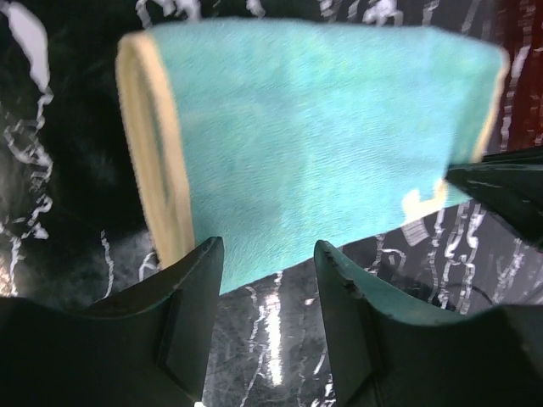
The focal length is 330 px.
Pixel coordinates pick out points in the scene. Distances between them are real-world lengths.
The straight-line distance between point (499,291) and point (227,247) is 18.6 in.
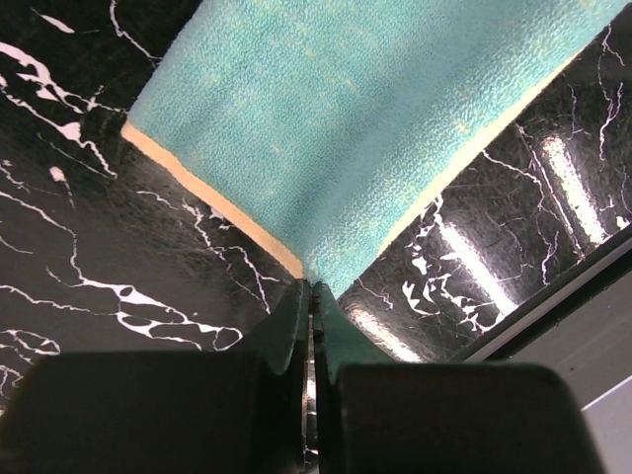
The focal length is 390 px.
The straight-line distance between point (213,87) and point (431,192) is 3.7 in.
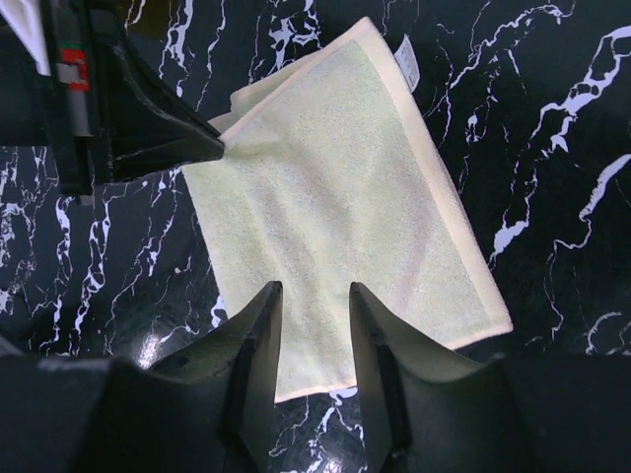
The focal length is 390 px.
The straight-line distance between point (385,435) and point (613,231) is 10.1 in.
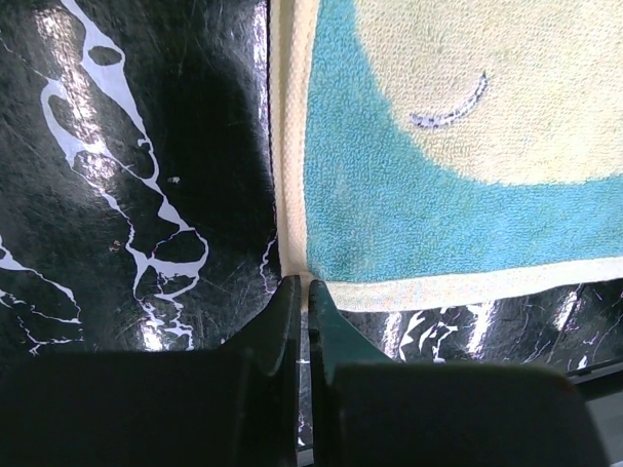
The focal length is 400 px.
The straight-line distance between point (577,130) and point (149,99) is 5.9 in.
